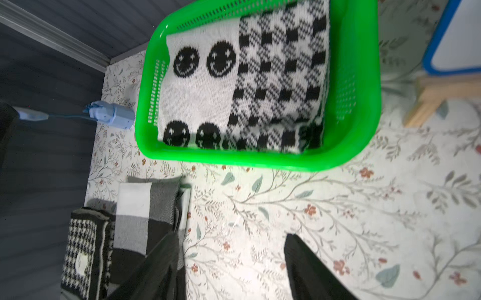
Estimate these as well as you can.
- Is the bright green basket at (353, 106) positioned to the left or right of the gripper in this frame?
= right
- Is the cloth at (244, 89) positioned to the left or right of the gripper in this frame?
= right
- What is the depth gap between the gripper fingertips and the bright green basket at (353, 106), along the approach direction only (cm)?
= 12.3
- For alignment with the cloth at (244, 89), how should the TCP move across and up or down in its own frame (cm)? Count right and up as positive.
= 1.6, 4.3
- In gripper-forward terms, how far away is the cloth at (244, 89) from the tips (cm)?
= 23.7
